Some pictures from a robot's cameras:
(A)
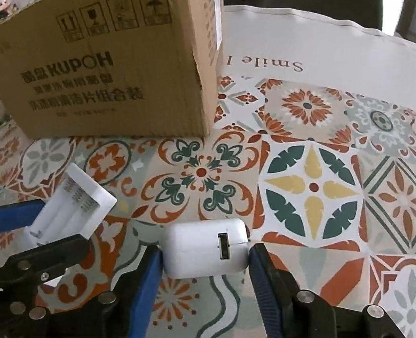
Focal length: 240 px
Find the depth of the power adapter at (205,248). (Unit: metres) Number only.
0.114
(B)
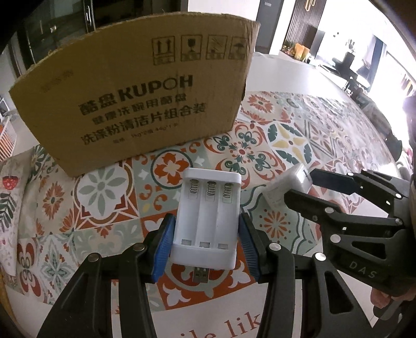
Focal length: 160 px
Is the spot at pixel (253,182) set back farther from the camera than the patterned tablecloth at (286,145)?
no
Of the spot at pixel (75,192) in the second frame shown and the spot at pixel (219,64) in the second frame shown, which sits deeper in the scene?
spot at pixel (75,192) in the second frame shown
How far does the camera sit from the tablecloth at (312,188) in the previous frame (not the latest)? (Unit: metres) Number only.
0.180
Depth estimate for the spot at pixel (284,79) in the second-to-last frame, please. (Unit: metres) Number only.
0.265
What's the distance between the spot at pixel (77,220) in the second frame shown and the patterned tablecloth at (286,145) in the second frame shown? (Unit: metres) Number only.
0.304
